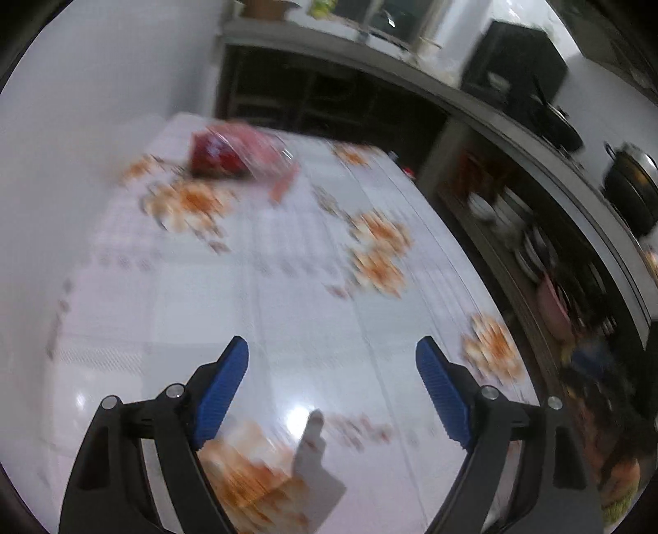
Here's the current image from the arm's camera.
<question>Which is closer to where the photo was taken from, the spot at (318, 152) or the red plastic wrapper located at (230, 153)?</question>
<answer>the red plastic wrapper located at (230, 153)</answer>
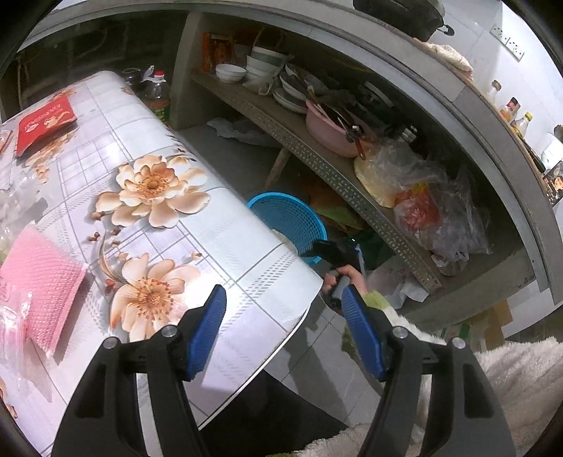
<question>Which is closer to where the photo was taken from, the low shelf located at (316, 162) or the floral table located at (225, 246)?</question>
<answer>the floral table</answer>
